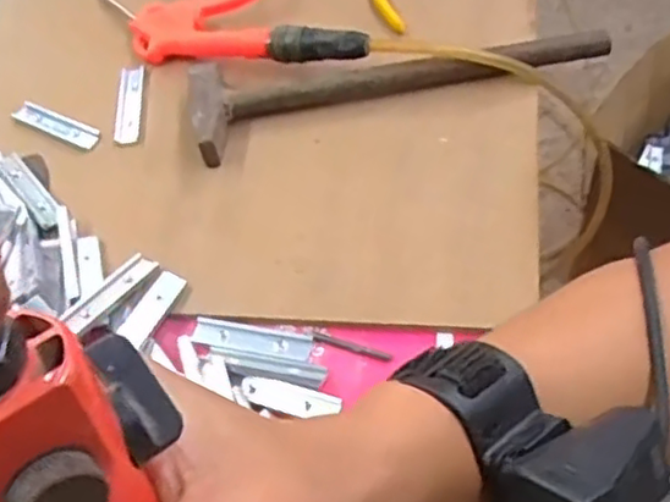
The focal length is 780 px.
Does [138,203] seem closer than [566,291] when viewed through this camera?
No

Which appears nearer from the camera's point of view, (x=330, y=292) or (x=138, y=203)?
(x=330, y=292)

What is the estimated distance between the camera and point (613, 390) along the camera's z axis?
0.285 metres

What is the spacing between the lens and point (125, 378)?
182mm

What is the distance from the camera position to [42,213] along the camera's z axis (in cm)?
55.7

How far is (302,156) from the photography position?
57.3cm

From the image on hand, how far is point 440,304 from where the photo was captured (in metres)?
0.488

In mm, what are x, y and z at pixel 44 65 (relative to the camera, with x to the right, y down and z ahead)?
(-241, -154, 666)

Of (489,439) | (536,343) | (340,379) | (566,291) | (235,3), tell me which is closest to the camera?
(489,439)

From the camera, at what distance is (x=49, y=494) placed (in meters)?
0.147

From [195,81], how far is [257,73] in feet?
0.152

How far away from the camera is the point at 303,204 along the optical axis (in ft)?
1.809

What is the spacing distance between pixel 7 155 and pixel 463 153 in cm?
33.1

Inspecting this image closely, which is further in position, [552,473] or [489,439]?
[489,439]

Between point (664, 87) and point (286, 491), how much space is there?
1.073 m

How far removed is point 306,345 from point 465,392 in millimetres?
239

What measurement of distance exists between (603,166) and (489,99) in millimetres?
148

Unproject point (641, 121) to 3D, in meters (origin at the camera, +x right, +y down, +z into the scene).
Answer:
(0.441, -0.186, 1.132)

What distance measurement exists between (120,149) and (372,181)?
0.628 ft

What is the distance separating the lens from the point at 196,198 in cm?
56.2

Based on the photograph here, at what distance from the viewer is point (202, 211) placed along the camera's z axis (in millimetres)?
556

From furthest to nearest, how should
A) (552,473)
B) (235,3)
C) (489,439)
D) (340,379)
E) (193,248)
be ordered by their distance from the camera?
(235,3)
(193,248)
(340,379)
(489,439)
(552,473)

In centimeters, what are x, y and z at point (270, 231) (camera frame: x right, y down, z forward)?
(-4.4, -1.3, 54.4)
